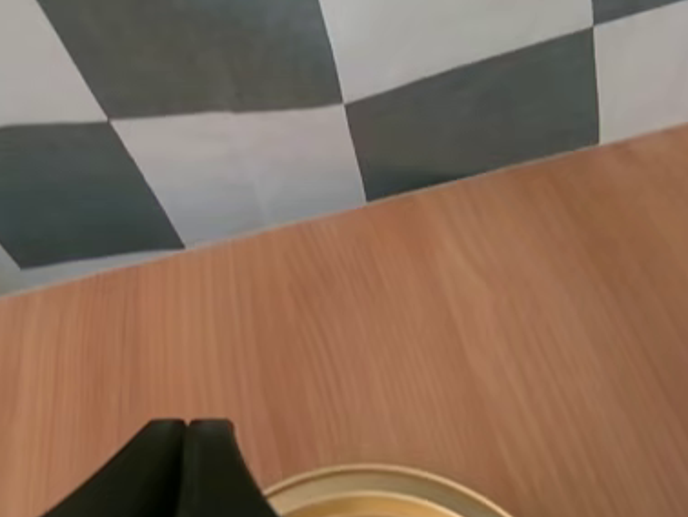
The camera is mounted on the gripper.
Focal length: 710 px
Which is farther from the spot the photo was taken from, pixel (657, 335) or pixel (634, 102)? -> Pixel (634, 102) lies farther out.
Checking: how far is pixel (657, 335) from pixel (537, 304) (m)? A rough figure will do. -> Close to 0.06 meters.
Tell me if pixel (537, 304) is beyond 0.28 meters from the camera. -> yes
